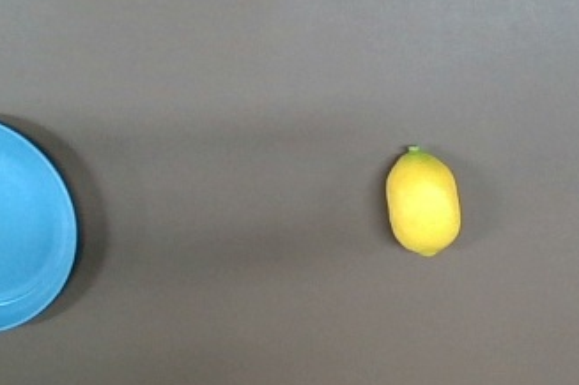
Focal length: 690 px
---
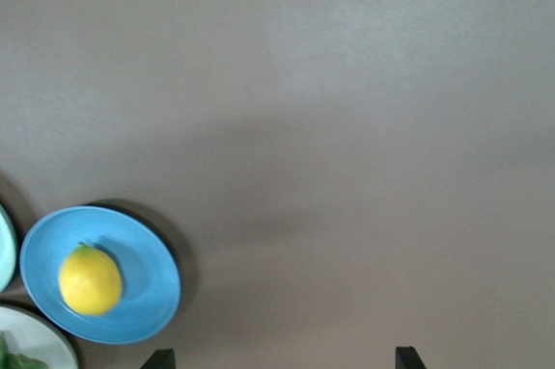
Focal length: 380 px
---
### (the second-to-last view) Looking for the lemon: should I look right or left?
right

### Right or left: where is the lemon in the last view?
left

